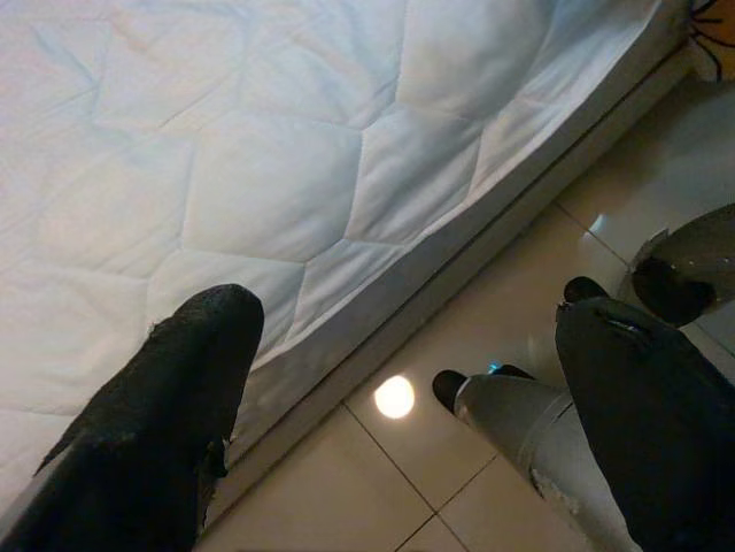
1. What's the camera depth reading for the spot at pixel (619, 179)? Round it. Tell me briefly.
Seen from the camera, the spot at pixel (619, 179) lies at a depth of 86 cm.
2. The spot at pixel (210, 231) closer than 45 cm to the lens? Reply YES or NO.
YES
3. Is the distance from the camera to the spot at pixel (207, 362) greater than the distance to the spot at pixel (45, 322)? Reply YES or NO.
NO
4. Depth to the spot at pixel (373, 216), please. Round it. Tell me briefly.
In camera coordinates, the spot at pixel (373, 216) has a depth of 36 cm.
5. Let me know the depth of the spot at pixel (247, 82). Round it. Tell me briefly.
The depth of the spot at pixel (247, 82) is 34 cm.
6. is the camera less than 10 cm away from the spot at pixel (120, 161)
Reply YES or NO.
NO
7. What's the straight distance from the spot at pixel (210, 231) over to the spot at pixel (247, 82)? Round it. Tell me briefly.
The spot at pixel (210, 231) and the spot at pixel (247, 82) are 11 cm apart.
